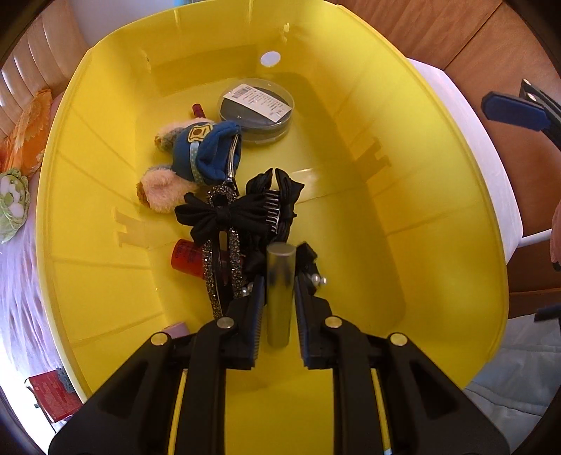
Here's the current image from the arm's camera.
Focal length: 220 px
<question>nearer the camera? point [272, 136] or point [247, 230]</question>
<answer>point [247, 230]</answer>
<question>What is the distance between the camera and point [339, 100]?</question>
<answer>0.188 metres</answer>
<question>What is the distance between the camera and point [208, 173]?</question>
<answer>0.132 metres</answer>
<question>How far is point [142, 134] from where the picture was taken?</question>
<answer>0.180 metres</answer>
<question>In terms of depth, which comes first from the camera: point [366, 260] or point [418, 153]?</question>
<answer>point [418, 153]</answer>
